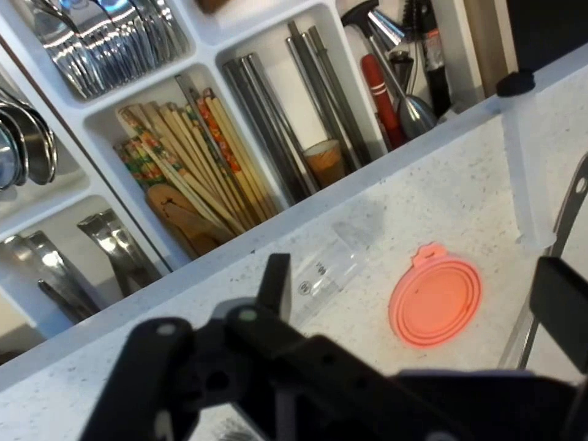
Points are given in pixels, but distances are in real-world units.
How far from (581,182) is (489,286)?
12.9cm

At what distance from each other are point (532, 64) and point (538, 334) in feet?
0.934

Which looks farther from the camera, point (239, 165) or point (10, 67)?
point (239, 165)

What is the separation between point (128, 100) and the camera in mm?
413

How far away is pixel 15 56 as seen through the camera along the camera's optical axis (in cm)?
36.0

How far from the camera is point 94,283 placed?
1.535ft

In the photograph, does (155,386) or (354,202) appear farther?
(354,202)

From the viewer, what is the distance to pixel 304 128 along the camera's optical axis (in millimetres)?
471

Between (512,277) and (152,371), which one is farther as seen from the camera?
(512,277)

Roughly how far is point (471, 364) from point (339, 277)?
218 millimetres

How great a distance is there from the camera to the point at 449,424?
0.069 metres

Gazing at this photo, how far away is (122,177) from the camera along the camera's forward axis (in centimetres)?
41.5

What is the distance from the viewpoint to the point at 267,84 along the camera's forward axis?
0.439 meters

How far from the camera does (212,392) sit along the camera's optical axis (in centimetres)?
11.6

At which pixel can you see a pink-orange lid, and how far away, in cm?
(435,300), 39.4 cm

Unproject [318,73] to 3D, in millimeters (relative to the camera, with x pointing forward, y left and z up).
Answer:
(449, -25, 147)

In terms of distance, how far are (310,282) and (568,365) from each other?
36.4 cm

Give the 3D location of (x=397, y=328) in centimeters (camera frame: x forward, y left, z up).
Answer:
(39.5, -9.3, -9.6)
